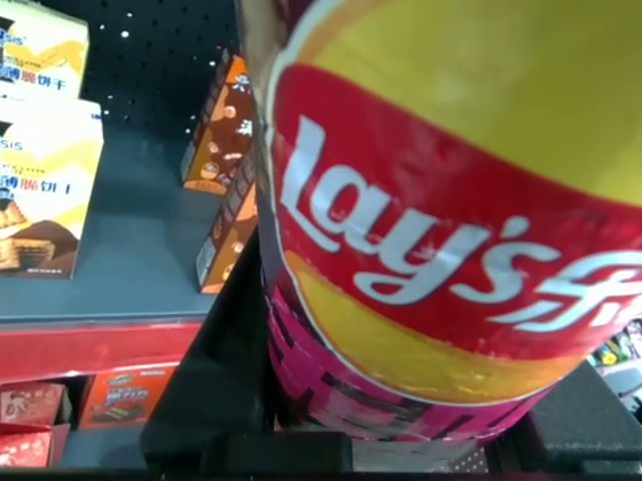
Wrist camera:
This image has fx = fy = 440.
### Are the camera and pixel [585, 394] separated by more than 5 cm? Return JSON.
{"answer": true}

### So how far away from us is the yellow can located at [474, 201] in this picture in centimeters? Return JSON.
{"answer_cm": 4.4}

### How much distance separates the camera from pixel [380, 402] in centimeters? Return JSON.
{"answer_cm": 6.8}

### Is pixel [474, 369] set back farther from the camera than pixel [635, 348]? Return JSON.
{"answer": false}

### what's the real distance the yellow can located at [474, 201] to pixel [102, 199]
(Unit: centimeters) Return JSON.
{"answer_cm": 45.3}

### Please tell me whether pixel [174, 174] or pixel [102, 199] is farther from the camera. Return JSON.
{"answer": "pixel [174, 174]"}

